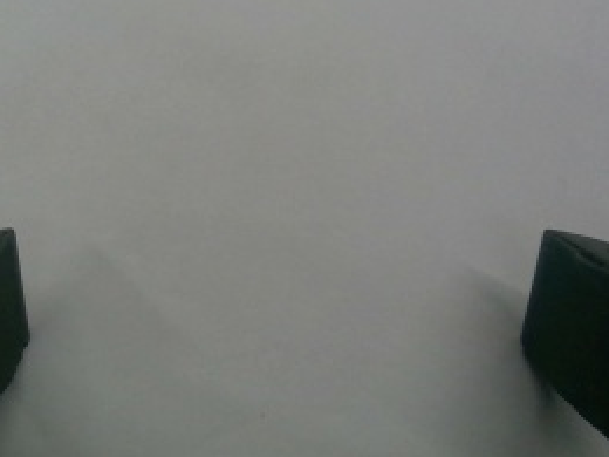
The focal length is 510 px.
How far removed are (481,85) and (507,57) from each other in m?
0.013

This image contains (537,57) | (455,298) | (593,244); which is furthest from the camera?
(537,57)

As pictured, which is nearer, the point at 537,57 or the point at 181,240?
the point at 181,240

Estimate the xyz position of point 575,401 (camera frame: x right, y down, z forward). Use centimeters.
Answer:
(4.0, 2.6, 8.4)

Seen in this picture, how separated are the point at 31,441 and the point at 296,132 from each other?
0.274 feet

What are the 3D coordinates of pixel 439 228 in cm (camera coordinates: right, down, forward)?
(2.8, 0.0, 11.4)

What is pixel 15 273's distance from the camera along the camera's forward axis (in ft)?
0.229

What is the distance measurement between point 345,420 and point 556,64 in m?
0.105

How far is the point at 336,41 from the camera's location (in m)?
0.133

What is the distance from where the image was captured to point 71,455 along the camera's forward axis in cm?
8.5

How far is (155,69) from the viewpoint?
0.400 feet

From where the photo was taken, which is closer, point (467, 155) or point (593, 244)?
point (593, 244)

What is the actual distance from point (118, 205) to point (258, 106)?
0.134ft

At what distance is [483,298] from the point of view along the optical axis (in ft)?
0.358

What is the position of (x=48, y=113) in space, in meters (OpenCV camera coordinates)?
(-0.060, -0.027, 0.112)

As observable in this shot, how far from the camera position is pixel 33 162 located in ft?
0.348

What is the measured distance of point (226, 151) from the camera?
0.376 ft

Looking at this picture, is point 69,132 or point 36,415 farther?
point 69,132

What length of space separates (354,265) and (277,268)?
16 millimetres

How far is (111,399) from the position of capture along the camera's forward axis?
0.090m

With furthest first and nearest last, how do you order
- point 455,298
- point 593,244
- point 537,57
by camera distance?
point 537,57
point 455,298
point 593,244

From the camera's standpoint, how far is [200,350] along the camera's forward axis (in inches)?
3.77

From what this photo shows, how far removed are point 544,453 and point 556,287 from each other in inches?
1.34
